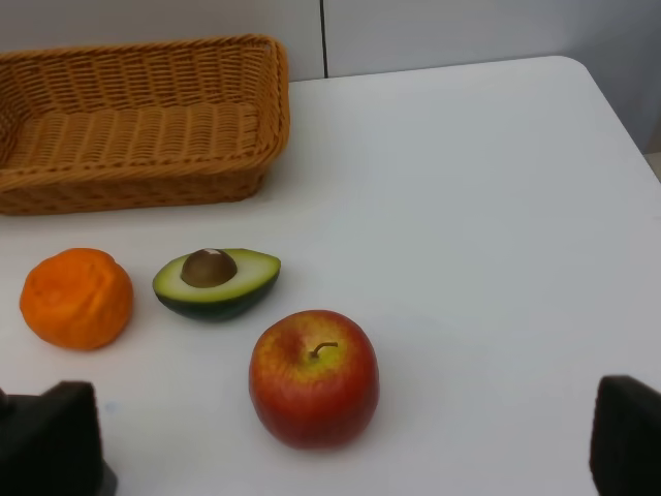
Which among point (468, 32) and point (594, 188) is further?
point (468, 32)

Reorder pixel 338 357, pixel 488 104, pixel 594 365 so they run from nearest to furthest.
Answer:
pixel 338 357 → pixel 594 365 → pixel 488 104

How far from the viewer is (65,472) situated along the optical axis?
105 millimetres

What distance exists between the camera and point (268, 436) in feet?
1.30

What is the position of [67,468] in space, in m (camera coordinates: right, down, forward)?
(-0.044, 0.036, 0.106)

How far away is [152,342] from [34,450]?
364 mm

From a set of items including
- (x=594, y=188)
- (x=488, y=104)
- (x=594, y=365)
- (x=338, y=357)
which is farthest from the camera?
(x=488, y=104)

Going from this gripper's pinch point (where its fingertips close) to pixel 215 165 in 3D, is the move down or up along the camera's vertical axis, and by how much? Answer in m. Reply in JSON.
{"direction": "up", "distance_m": 0.098}

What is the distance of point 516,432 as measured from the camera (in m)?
0.39

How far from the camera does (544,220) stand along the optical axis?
0.51 meters

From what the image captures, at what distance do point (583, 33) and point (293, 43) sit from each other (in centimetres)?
30.9

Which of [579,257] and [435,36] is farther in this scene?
[435,36]

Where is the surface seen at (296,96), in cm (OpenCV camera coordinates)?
(-3.6, -16.5, 65.7)

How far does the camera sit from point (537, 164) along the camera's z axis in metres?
0.56

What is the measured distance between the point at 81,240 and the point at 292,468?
273 millimetres

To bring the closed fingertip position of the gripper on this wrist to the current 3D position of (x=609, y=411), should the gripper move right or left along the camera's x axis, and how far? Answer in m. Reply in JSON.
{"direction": "right", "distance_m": 0.045}

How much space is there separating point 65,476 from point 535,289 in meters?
0.41

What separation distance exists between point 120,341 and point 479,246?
283 mm

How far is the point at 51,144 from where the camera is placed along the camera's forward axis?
60.7 cm

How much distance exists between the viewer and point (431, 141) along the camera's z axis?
59.5 centimetres

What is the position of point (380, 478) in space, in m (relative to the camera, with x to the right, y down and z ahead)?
(0.029, 0.134, 0.373)

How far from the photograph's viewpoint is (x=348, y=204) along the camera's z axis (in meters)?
0.54

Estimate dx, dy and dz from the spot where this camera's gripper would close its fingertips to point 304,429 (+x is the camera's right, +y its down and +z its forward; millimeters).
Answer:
(-20, 66, 224)

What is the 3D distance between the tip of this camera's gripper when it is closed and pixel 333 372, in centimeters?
23.1

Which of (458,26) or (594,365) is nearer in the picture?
(594,365)

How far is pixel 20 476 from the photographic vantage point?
9.2cm

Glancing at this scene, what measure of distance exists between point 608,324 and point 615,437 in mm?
360
